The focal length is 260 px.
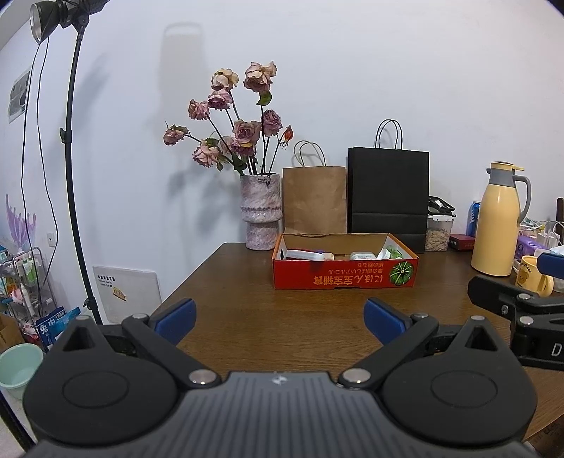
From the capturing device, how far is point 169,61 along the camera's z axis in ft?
2.623

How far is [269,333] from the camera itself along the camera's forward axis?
1.348 feet

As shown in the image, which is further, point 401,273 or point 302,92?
point 302,92

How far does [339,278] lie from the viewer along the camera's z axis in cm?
54.4

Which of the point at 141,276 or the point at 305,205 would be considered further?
the point at 141,276

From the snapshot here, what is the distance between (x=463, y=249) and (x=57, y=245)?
6.277 ft

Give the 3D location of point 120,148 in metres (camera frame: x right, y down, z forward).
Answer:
(-0.671, -0.364, 0.913)

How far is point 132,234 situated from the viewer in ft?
3.291

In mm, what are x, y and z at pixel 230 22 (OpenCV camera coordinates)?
(-189, -802, 735)

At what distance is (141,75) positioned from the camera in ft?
2.697

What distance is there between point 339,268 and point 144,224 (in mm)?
824

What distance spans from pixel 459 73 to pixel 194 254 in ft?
4.130

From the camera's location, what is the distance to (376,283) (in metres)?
0.543

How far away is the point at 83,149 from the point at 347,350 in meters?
1.308

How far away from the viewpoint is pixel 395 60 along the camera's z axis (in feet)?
2.325

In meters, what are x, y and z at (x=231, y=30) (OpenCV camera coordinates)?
(-0.181, -0.758, 0.746)

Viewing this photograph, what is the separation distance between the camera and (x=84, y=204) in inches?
39.41

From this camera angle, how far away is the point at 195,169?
90.1 cm

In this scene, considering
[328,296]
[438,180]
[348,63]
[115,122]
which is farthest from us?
[115,122]

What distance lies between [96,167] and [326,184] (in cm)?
99.3

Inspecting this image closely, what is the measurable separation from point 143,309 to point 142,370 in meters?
1.228

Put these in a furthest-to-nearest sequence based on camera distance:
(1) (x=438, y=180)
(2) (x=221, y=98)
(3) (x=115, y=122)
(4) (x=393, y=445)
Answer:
(3) (x=115, y=122) → (1) (x=438, y=180) → (2) (x=221, y=98) → (4) (x=393, y=445)
